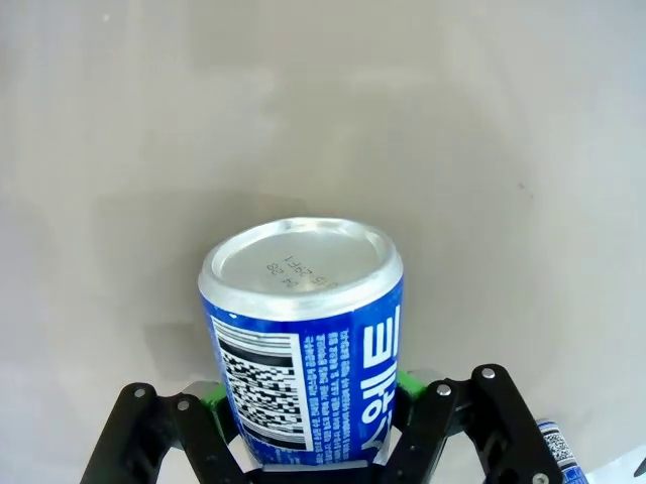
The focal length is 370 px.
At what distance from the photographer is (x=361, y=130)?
107 mm

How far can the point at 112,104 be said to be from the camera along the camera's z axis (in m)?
0.09

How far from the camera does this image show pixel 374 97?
0.10 m

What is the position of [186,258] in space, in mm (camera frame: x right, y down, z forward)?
(-47, 3, 120)

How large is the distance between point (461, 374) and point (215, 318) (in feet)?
0.42

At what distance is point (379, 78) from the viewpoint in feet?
0.33

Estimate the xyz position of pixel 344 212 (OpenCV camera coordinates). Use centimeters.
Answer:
(0.7, -1.2, 11.9)

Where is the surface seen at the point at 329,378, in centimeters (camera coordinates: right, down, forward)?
(0.1, 3.0, 8.2)

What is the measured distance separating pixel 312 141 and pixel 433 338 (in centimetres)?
9.5

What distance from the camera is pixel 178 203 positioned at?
11.1cm

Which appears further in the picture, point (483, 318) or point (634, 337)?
point (634, 337)

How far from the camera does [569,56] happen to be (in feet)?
0.32

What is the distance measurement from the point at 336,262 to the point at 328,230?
2.6cm

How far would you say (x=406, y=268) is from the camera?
0.13 m

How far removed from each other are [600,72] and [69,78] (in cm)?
18.9

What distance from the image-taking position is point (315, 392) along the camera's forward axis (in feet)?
0.27

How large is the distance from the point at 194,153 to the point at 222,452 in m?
0.09

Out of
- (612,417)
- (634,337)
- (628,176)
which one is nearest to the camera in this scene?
(628,176)

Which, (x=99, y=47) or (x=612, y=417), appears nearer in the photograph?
(x=99, y=47)

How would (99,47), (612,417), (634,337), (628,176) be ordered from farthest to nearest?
(612,417) → (634,337) → (628,176) → (99,47)

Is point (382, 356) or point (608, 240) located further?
point (608, 240)

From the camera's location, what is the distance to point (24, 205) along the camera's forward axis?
10.4 centimetres

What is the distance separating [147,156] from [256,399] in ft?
0.26
